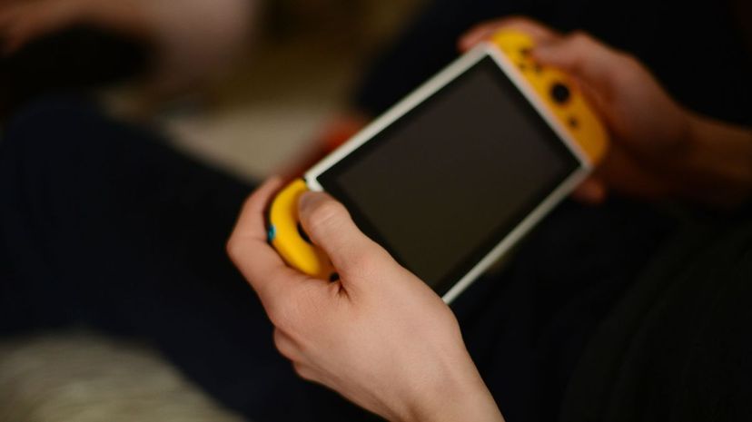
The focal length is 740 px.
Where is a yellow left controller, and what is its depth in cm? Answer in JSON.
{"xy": [295, 235], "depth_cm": 41.2}
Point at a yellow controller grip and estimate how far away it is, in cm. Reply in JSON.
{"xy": [557, 94], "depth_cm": 50.4}
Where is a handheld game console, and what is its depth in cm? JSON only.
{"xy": [401, 142], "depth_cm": 46.2}
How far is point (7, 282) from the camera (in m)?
0.509
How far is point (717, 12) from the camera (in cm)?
59.1
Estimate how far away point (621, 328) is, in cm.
41.9
